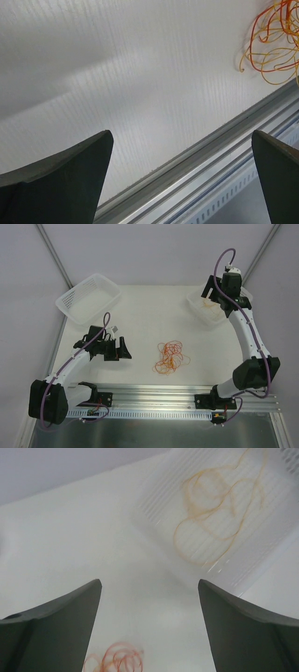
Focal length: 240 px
Measured from the fingertips, the aluminium rail at [231, 135] is 0.203 m away.
